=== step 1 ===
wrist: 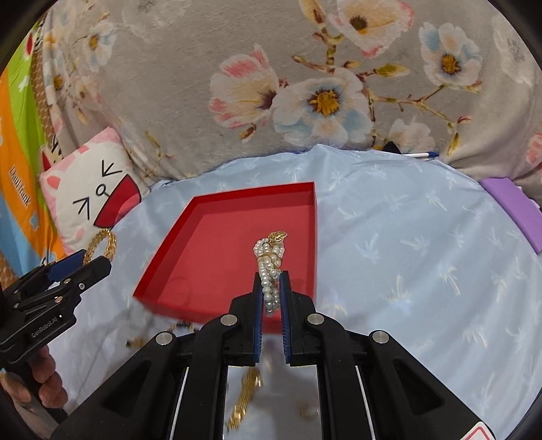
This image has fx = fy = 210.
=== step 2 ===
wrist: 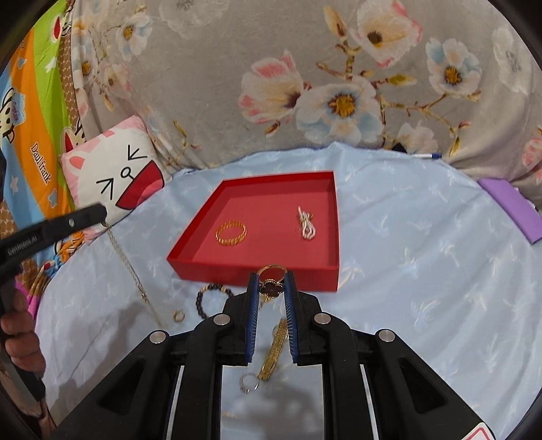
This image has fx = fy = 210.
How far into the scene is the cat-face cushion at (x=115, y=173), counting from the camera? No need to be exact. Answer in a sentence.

The range from the camera to the cat-face cushion at (x=115, y=173) is 49 centimetres.

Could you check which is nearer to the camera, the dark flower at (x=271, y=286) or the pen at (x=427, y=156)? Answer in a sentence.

Of the dark flower at (x=271, y=286) and the pen at (x=427, y=156), the shallower in depth is the dark flower.

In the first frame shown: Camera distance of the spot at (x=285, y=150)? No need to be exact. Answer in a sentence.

Along the camera's viewing axis, the spot at (x=285, y=150) is 50 centimetres out.

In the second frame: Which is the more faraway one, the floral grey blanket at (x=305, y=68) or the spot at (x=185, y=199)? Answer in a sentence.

Comparing how far the floral grey blanket at (x=305, y=68) and the spot at (x=185, y=199) are from the camera, the farther is the spot at (x=185, y=199).

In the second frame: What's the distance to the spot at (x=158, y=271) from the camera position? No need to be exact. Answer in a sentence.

The distance between the lens and the spot at (x=158, y=271) is 33 centimetres.

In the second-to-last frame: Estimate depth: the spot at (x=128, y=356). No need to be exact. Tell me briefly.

The spot at (x=128, y=356) is at a depth of 21 centimetres.

